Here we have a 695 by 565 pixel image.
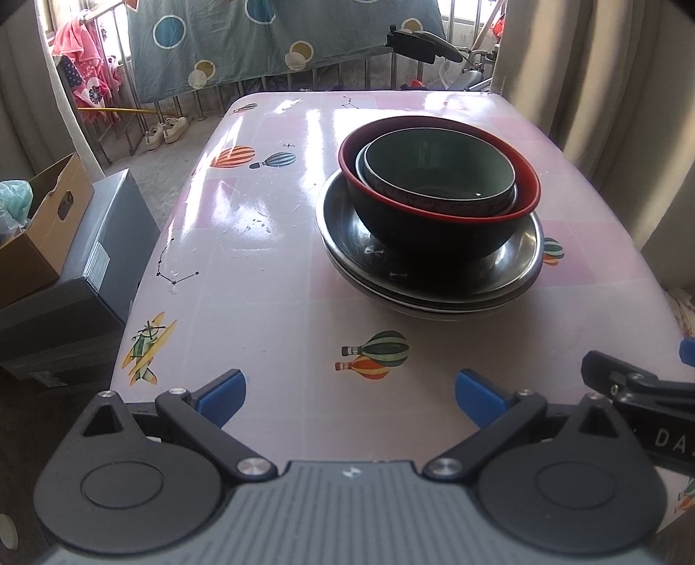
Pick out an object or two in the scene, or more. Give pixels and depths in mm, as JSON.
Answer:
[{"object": "bench", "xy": [269, 277], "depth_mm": 291}, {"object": "steel plates", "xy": [516, 265], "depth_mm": 241}, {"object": "small bowl", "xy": [438, 169], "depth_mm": 252}, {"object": "black bowl", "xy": [425, 236], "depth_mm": 201}]

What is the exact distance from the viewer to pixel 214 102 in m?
1.662

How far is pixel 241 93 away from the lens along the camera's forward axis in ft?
5.336

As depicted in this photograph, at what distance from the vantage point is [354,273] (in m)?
0.228

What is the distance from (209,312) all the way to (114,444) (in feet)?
0.733

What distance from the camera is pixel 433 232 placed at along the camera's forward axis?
0.195 metres

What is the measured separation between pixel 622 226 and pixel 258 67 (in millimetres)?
1869

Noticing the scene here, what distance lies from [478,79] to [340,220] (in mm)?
1077

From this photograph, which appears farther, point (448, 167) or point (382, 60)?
point (382, 60)

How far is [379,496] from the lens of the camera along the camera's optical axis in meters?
0.052

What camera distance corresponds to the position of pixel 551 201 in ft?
1.183

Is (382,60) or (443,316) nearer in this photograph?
(443,316)

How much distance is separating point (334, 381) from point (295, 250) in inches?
5.40

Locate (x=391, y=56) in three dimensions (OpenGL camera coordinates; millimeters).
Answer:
(238, 1369, -1489)

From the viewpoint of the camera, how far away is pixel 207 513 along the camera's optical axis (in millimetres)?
44

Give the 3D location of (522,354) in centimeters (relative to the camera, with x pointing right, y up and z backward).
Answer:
(14.3, -4.9, -24.0)

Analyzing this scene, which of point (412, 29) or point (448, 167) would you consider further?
point (412, 29)

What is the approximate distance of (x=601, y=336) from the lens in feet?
0.804
